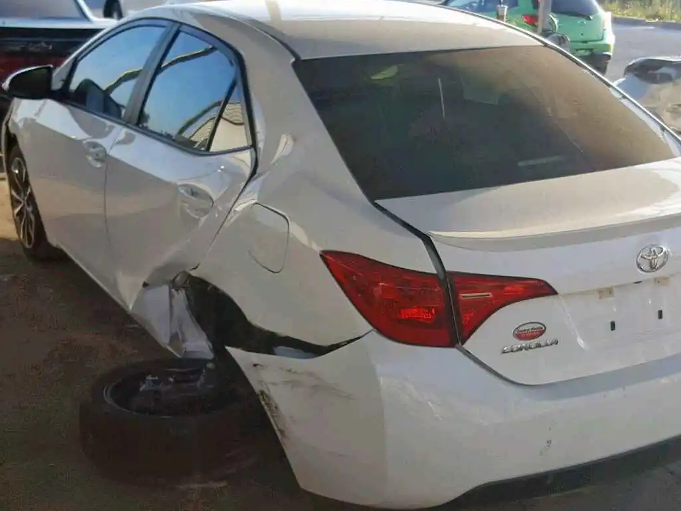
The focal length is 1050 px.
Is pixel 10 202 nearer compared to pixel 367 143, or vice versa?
pixel 367 143

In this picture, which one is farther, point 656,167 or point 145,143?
point 145,143

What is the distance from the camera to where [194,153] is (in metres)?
3.81

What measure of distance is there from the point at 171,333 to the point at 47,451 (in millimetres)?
638

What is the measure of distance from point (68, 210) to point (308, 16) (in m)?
1.75

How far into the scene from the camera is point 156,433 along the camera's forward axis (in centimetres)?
359

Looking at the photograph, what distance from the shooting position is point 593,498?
12.1 ft

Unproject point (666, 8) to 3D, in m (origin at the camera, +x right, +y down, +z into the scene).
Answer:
(9.05, -6.86, 28.85)

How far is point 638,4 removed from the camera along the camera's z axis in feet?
100

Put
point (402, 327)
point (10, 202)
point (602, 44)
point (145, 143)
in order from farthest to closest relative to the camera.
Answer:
point (602, 44) > point (10, 202) > point (145, 143) > point (402, 327)

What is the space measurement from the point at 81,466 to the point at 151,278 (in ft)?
2.43

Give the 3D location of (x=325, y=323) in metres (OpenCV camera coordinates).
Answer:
(-0.04, 0.19, 2.95)

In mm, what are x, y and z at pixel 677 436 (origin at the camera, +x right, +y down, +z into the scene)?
(1008, 542, 3093)

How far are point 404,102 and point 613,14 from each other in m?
26.7

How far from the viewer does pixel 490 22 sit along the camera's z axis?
14.3ft

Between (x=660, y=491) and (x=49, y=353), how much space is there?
283 centimetres

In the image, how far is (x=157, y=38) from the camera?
14.7 feet

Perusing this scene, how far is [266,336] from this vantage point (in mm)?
3173

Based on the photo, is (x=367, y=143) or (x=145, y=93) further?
(x=145, y=93)

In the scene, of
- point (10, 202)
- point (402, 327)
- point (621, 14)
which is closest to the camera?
point (402, 327)

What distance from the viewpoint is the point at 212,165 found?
3.66 metres

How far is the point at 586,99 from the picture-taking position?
3.87 metres

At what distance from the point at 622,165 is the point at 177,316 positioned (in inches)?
68.5
